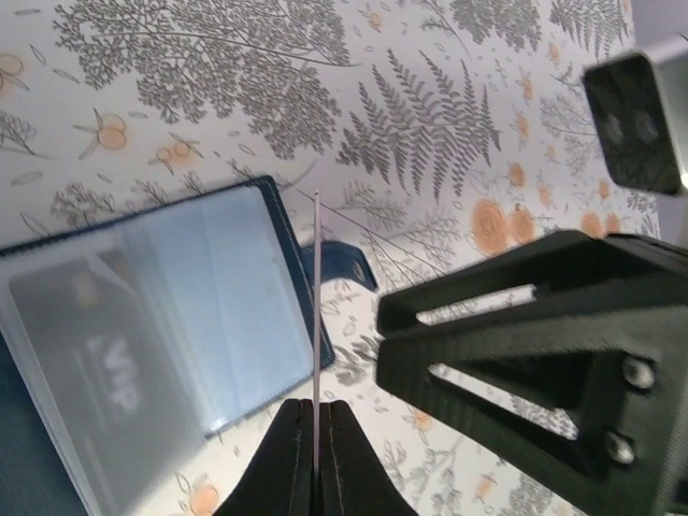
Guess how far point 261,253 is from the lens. Roughly 21.4 centimeters.
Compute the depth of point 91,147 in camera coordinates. The camera is 18.3 centimeters from point 91,147.
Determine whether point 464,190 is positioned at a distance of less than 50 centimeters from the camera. Yes.
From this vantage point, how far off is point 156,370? Around 17.5 centimeters.
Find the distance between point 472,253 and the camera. 32.6 centimeters.
